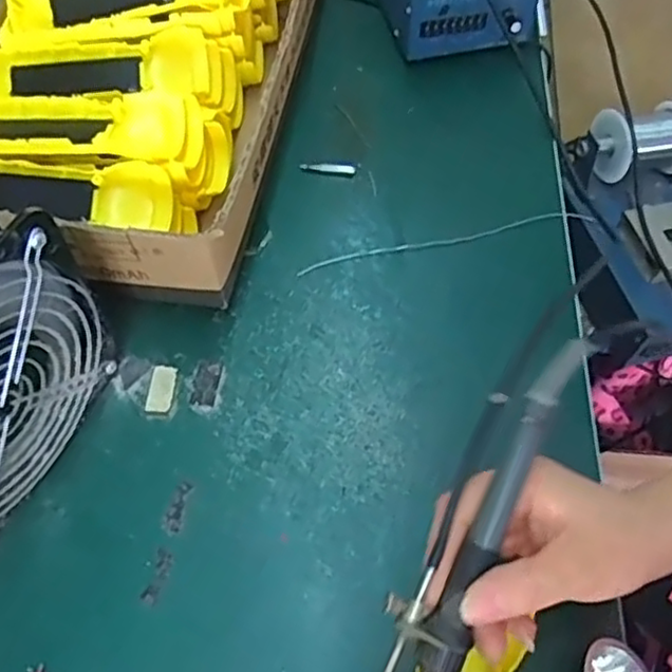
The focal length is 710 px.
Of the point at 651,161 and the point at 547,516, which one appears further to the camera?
the point at 651,161

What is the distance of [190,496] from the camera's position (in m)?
0.41

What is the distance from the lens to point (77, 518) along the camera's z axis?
1.321 ft

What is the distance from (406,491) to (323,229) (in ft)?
0.65

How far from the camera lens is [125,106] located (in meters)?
0.44

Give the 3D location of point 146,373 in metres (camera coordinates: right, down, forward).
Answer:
(-0.117, 0.022, 0.448)

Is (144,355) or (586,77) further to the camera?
(586,77)

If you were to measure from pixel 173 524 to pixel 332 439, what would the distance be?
9.9 cm

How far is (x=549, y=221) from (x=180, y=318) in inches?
10.58

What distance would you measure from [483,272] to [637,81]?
0.58 m

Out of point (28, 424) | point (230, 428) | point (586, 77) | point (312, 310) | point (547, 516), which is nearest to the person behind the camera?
point (547, 516)

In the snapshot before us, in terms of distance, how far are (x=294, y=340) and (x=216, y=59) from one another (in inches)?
8.84

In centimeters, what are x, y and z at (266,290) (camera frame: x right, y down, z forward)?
(-4.6, -3.2, 47.8)

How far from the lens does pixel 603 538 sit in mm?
304

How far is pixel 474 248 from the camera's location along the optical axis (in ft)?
1.63

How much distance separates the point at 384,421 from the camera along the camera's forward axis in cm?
42.8

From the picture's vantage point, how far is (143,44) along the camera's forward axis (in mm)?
496

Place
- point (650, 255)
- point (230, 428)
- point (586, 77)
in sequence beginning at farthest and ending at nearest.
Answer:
1. point (586, 77)
2. point (650, 255)
3. point (230, 428)

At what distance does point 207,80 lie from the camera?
20.28 inches

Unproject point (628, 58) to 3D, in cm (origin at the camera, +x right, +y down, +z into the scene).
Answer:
(38.0, -36.0, 88.4)

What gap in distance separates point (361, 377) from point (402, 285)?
75mm

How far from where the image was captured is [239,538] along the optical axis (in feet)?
1.30
